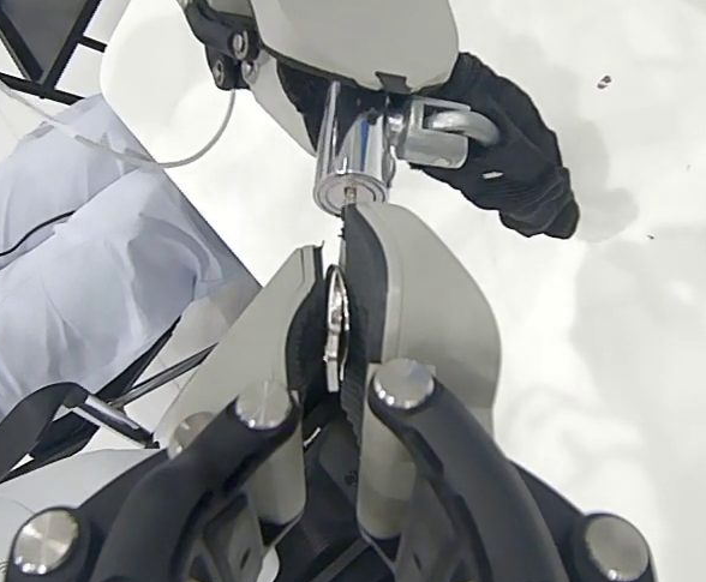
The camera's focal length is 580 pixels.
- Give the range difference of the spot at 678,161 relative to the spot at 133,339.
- About -42.8 cm
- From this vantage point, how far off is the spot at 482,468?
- About 7.7 cm
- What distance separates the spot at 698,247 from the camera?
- About 34.7 cm
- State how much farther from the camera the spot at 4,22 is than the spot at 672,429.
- About 73.6 cm
